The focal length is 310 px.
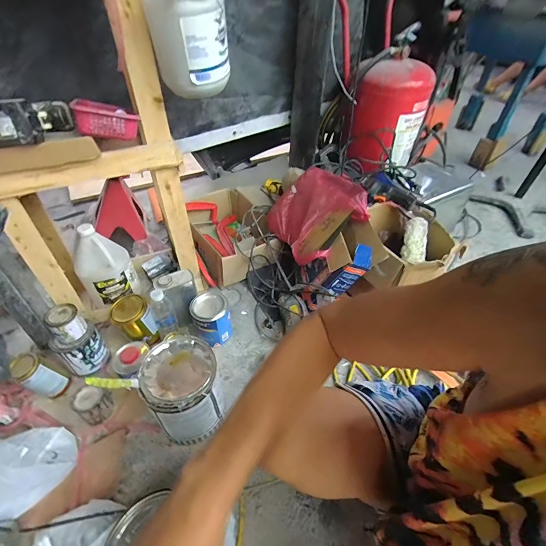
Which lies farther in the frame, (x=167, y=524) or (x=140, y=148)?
(x=140, y=148)

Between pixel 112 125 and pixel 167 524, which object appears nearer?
pixel 167 524

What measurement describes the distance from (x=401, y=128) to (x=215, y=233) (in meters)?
0.803

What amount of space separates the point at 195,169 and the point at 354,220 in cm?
116.3

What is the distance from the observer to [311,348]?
32.9 centimetres

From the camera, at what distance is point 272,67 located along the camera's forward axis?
1.058 metres

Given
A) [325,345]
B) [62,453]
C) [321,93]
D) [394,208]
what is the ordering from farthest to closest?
[321,93], [394,208], [62,453], [325,345]

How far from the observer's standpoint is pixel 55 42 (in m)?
0.711

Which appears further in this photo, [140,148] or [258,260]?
[258,260]

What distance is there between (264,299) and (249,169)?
0.782 m

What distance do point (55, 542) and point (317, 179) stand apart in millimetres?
1047

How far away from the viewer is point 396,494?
42.9 centimetres

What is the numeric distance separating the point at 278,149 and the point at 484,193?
0.987 metres

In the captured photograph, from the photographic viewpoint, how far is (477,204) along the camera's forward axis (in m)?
1.407

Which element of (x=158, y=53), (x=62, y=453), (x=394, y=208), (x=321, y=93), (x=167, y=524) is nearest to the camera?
(x=167, y=524)

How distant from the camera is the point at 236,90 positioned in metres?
1.102

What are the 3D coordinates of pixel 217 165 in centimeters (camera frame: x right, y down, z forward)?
(-27.4, -53.0, 152.8)

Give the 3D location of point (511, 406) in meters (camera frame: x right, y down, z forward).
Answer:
(0.154, 0.086, 0.200)

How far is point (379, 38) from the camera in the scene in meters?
1.303

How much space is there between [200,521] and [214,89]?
705mm

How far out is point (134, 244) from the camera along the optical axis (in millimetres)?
1173

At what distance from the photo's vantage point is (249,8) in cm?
99.4

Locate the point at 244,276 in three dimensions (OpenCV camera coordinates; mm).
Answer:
(-93, 12, 1019)
